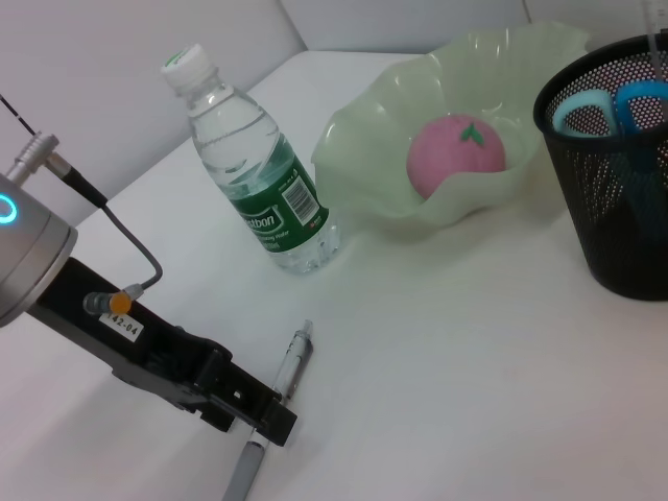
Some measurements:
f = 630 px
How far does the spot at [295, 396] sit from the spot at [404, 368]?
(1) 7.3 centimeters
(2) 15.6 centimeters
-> 1
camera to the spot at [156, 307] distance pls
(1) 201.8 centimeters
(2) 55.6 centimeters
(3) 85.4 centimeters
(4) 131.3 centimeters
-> 2
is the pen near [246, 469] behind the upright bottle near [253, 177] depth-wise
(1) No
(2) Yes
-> 1
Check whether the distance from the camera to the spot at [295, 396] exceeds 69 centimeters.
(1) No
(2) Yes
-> 1
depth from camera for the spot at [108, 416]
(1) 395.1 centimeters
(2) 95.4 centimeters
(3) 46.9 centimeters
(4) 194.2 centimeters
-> 3
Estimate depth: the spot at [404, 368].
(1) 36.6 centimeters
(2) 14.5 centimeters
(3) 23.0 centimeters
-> 1
